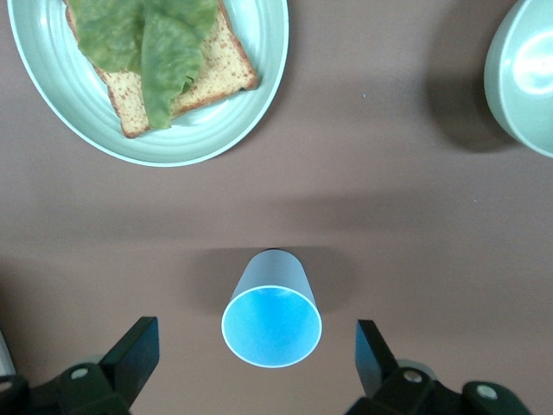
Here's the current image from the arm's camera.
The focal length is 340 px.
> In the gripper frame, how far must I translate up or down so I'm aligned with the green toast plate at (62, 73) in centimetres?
16.0 up
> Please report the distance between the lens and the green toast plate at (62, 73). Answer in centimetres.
25.9
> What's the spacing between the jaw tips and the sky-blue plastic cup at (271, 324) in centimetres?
15.0
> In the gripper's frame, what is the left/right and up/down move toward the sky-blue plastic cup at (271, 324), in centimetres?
0.3 to the right / 5.5 down
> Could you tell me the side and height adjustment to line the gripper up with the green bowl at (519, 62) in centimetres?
19.7 to the right / 16.9 up
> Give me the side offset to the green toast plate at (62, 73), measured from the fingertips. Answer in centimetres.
15.9 to the left
